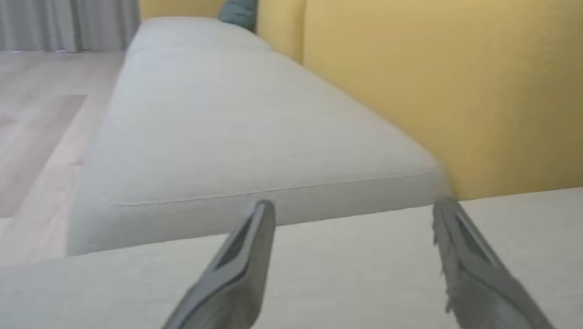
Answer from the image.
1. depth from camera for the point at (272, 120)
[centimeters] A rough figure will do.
70
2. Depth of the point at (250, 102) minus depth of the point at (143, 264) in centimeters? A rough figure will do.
46
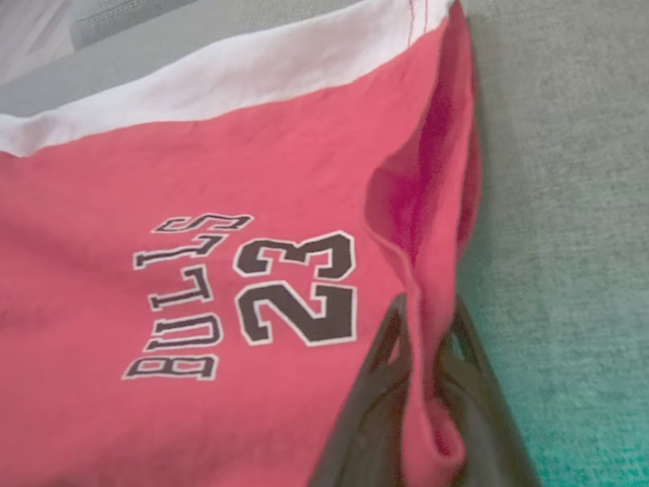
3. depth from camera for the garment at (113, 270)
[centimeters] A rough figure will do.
15
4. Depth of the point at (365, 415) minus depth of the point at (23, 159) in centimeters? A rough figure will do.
-14
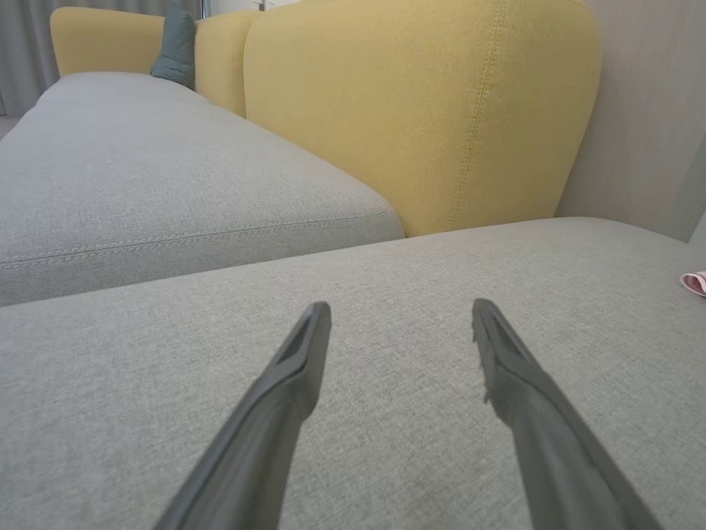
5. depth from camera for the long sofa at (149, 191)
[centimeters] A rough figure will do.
45
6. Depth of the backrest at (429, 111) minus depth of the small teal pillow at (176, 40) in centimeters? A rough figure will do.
-140
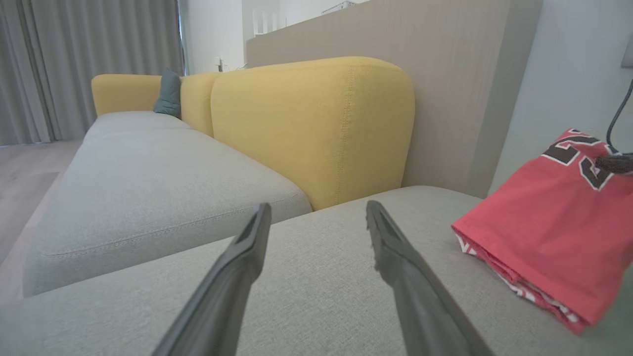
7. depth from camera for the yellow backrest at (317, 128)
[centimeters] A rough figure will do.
64
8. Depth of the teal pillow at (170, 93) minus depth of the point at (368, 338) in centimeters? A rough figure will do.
177
